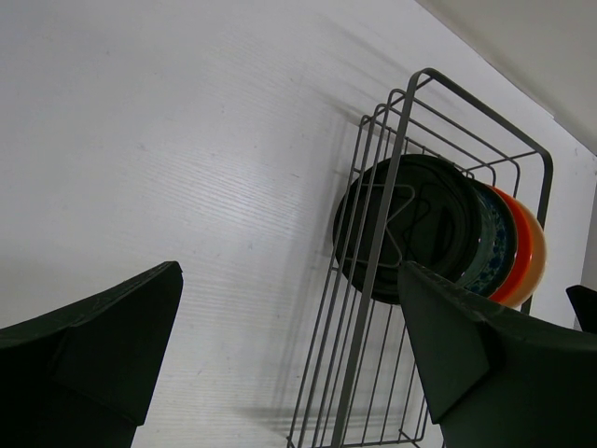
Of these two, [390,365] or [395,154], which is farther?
[390,365]

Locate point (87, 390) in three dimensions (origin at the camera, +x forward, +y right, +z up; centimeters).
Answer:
(8.4, -5.0, -3.7)

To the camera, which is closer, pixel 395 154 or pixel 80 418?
pixel 80 418

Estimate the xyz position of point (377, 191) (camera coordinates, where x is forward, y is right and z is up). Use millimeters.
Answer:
(374, 78, 38)

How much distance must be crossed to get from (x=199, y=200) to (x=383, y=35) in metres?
0.304

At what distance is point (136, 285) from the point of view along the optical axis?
4.46 inches

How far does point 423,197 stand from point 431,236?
3.9cm

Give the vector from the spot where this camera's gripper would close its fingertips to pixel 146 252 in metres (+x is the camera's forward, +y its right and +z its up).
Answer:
(0.162, -0.126, -0.004)

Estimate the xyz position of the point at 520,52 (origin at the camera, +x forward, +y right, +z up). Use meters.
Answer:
(0.529, 0.323, 0.259)

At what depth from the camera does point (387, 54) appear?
0.444 metres

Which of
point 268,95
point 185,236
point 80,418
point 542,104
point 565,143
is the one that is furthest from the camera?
point 565,143

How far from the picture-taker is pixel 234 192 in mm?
350

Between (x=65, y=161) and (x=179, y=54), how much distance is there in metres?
0.132

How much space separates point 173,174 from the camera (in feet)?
1.051

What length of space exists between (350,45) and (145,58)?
0.226 metres

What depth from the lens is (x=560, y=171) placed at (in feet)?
2.219

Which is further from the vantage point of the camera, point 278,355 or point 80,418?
point 278,355

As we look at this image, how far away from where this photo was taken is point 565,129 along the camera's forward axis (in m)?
0.682

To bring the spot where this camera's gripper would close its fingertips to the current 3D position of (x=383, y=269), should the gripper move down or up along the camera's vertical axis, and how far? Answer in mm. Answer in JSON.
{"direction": "down", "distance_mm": 23}

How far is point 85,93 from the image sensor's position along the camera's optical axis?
11.16 inches

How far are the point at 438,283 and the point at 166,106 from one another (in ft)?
0.935

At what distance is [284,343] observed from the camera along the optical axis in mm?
385

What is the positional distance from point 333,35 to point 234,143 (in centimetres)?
17.4

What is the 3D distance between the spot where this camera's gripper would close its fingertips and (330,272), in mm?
259

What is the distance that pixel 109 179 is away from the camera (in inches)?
11.59

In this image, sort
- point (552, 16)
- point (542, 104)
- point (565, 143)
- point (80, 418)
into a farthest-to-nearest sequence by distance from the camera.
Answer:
point (565, 143), point (542, 104), point (552, 16), point (80, 418)

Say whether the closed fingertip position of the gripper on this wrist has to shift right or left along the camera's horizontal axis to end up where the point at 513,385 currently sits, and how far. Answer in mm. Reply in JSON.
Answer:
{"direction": "right", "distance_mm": 45}
